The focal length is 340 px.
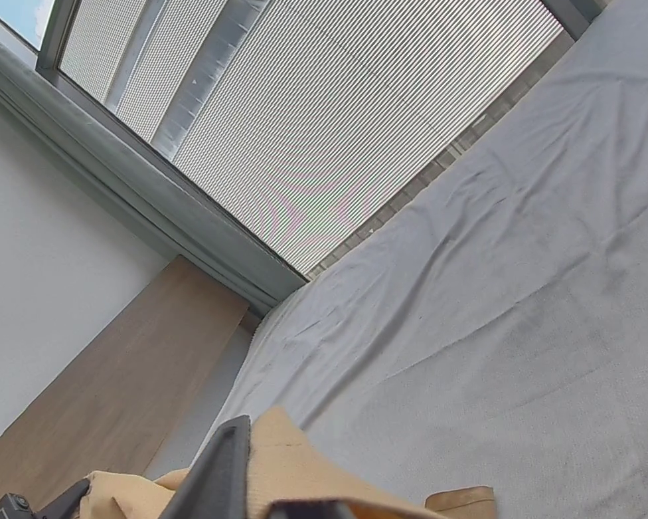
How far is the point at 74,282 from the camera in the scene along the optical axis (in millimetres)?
1071

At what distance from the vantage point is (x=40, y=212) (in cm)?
110.8

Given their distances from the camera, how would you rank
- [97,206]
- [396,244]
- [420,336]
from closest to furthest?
1. [420,336]
2. [396,244]
3. [97,206]

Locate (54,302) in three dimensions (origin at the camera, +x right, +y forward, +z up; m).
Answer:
(-0.935, 0.974, -0.167)

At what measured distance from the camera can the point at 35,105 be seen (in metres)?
1.091

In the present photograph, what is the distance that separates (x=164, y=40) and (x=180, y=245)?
33.67 inches

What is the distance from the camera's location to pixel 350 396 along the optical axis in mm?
616

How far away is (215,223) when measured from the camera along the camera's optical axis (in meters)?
1.317

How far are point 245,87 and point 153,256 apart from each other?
83.7 centimetres

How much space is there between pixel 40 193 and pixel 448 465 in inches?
65.03

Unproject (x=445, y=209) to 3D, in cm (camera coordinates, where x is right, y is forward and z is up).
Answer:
(30.2, 84.6, 12.0)

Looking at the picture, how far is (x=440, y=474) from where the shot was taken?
0.364 m

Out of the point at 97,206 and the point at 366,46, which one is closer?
the point at 366,46

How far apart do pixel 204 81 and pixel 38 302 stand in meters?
1.039

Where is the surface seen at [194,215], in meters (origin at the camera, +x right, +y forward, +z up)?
(-0.509, 1.293, 0.174)

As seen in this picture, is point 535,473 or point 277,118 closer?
point 535,473

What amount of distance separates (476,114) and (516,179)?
535mm

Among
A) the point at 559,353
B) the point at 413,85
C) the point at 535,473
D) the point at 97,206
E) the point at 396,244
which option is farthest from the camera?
the point at 97,206

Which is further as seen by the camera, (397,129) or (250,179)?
(250,179)

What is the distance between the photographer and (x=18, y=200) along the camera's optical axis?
1.052 m

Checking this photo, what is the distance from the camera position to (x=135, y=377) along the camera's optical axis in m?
0.986

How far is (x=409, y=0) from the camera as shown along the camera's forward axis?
0.933 meters

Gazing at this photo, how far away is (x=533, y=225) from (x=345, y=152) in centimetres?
80.9
